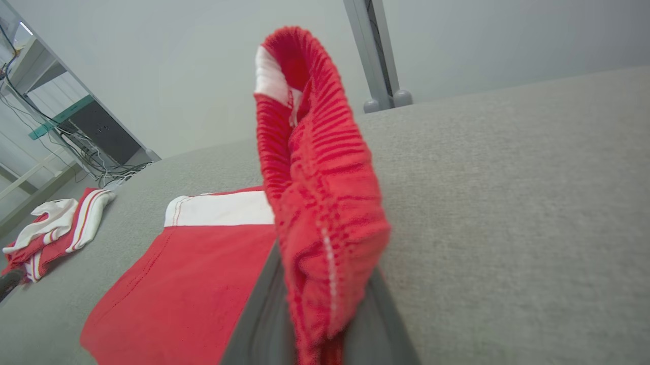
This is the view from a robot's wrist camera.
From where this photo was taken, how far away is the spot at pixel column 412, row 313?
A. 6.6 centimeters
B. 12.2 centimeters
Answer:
B
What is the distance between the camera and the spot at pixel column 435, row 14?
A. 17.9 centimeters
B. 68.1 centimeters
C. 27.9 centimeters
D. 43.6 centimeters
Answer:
D
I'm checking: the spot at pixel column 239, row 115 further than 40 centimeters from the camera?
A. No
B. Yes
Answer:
B
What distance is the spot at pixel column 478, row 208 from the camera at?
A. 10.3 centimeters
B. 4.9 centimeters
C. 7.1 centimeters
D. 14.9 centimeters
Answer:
D
